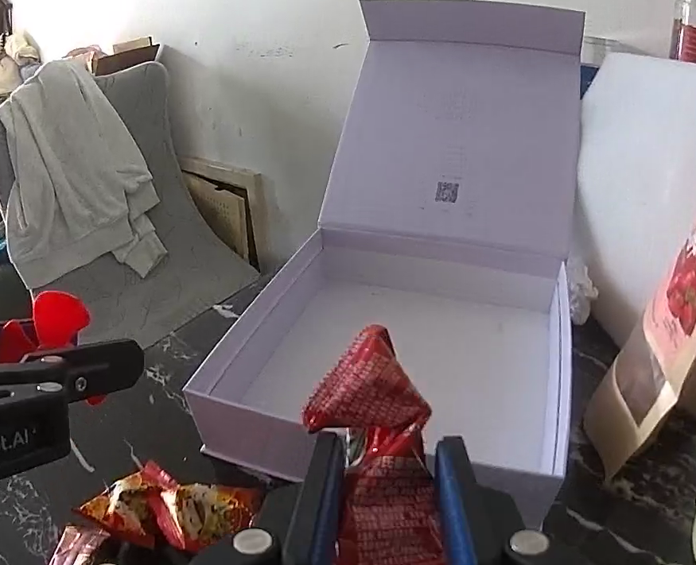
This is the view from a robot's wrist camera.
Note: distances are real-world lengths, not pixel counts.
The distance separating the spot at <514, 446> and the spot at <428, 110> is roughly 12.4 inches.
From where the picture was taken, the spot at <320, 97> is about 31.8 inches away.
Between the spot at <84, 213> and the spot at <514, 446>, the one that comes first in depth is the spot at <514, 446>.
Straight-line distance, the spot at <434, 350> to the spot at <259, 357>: 5.4 inches.
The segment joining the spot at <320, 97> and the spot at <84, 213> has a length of 19.5 inches.
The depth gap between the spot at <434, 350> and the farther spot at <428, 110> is 2.7 inches.
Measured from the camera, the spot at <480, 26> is 17.0 inches away.
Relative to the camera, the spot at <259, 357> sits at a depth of 14.4 inches.
